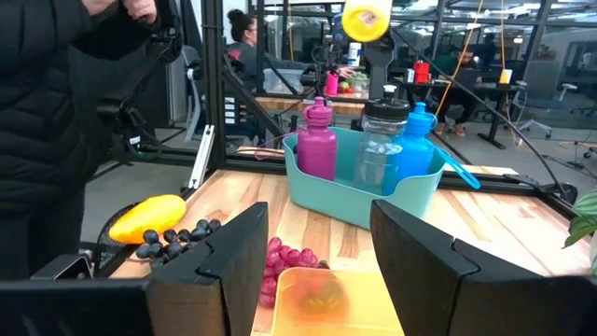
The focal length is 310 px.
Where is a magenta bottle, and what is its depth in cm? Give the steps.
Pixel: (318, 140)
Opposite edges: (297, 137), (337, 139)
Size in the image = √((337 − 297)² + (139 − 137)²) = 40 px
Actual size ≈ 6.9 cm
Distance from the camera = focal length × actual size / size in the image = 310 × 6.9 / 40 = 53.5 cm
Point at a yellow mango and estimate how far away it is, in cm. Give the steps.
Pixel: (159, 213)
Opposite edges: (113, 239), (182, 200)
Size in the image = √((182 − 113)² + (239 − 200)²) = 79 px
Actual size ≈ 11.2 cm
Distance from the camera = focal length × actual size / size in the image = 310 × 11.2 / 79 = 43.9 cm
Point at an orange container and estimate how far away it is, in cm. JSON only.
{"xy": [332, 302], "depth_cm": 31.9}
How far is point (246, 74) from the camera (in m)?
1.87
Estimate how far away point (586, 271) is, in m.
0.43
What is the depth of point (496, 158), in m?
3.37
